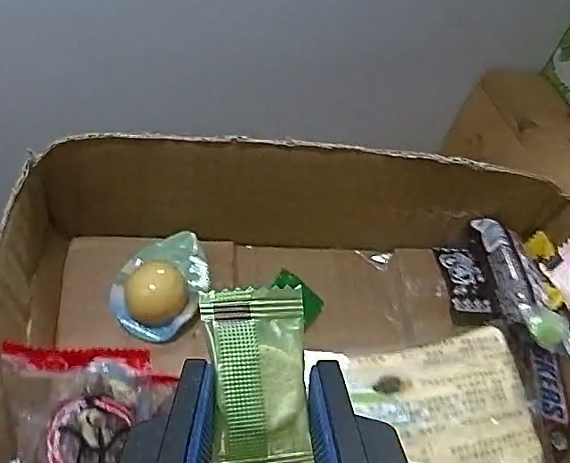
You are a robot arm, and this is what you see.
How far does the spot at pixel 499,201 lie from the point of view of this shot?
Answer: ~0.256 meters.
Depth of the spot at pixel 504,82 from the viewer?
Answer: ~0.837 meters.
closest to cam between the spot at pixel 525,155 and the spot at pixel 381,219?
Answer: The spot at pixel 381,219.
